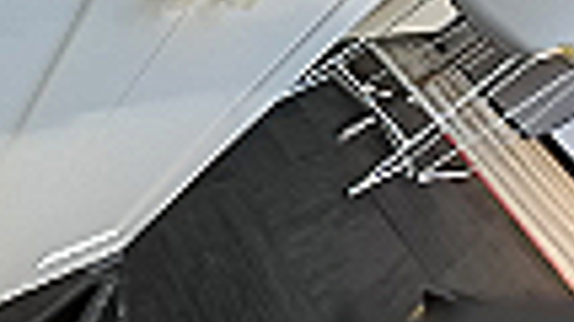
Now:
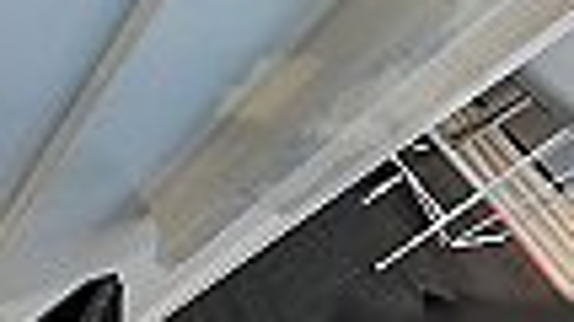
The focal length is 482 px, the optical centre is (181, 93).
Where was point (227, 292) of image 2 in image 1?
[218, 206]
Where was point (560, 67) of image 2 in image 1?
[503, 2]
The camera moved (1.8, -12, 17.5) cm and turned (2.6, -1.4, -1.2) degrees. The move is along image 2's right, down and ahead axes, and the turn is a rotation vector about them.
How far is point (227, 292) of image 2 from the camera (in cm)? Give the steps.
Match in image 1: (218, 206)
Lens distortion: small
Without the rotation = (218, 206) rotated by (-2.6, 1.4, 1.2) degrees = (228, 230)
Shift in y = 230 - 292 = -62 px
Pixels from centre = 230 - 93 = 137 px
Depth = (focal length * move down - pixels from centre * move ahead) / shift = (482 * (-12) - 137 * 17.5) / (-62) = (-5784 - 2397.5) / (-62) = -8181.5 / (-62) = 132.0 cm
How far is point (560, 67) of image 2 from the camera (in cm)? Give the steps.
Match in image 1: (503, 2)
Lens distortion: small
Without the rotation = (503, 2) rotated by (-2.6, 1.4, 1.2) degrees = (520, 30)
Shift in x = 520 - 560 = -40 px
Pixels from centre = 520 - 181 = 339 px
Depth = (focal length * move right - pixels from centre * move ahead) / shift = (482 * 1.8 - 339 * 17.5) / (-40) = (867.6 - 5932.5) / (-40) = -5064.9 / (-40) = 126.6 cm
